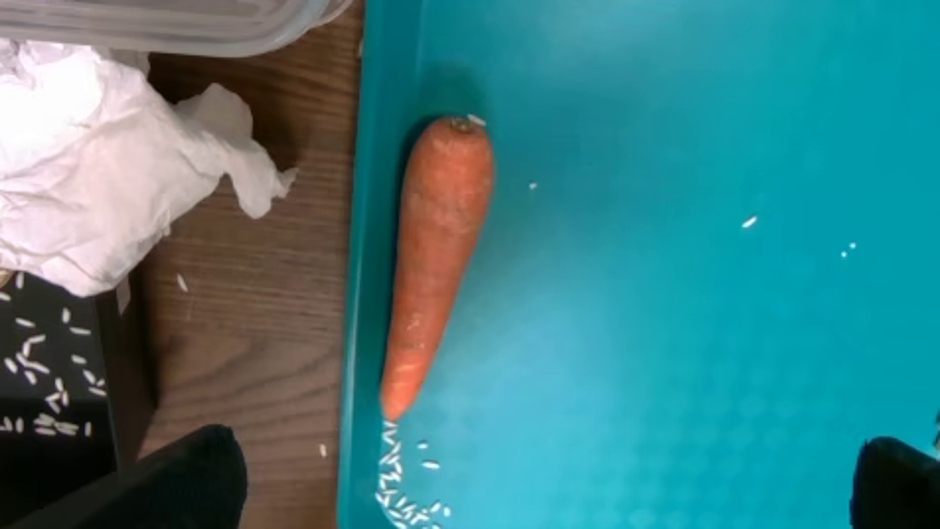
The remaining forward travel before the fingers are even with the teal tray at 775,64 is 164 millimetres.
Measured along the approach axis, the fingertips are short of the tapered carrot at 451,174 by 124 millimetres.
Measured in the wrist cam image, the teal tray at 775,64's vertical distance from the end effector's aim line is 26 millimetres up.
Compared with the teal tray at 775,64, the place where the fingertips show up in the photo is lower.
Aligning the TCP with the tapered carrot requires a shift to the left.
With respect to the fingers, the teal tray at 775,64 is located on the right.
